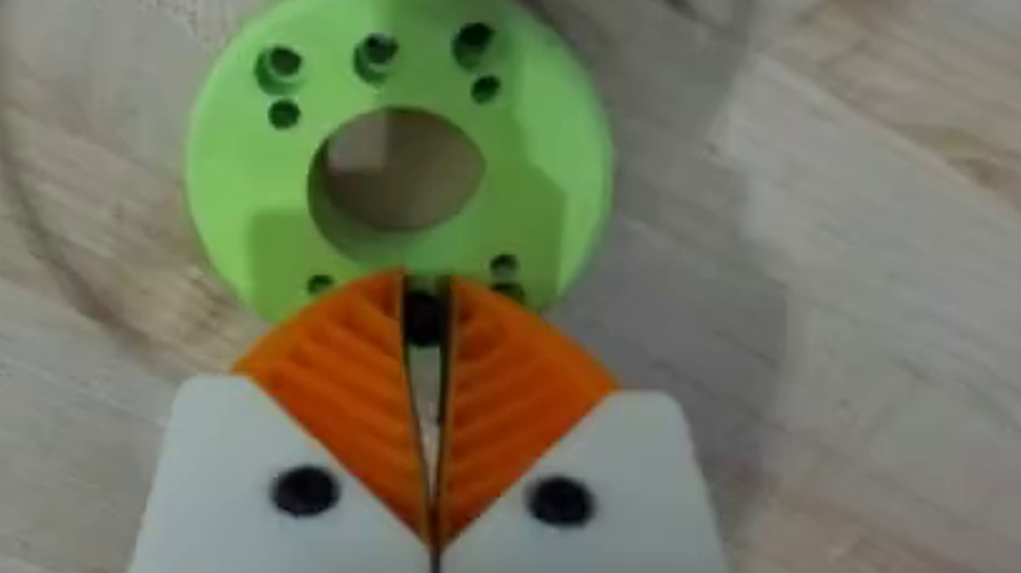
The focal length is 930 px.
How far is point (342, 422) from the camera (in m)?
0.158
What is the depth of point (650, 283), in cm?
22.2
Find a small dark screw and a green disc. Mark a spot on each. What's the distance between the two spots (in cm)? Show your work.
Small dark screw: pixel (307, 488), depth ≈ 13.9 cm
Green disc: pixel (390, 36), depth ≈ 17.8 cm
Offset in the image plane ≈ 7.8 cm
Depth offset = 17.8 − 13.9 = 3.9 cm
Distance = √(offset in the image plane² + depth offset²) = √(7.8² + 3.9²) = 8.7 cm
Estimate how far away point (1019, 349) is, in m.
0.229
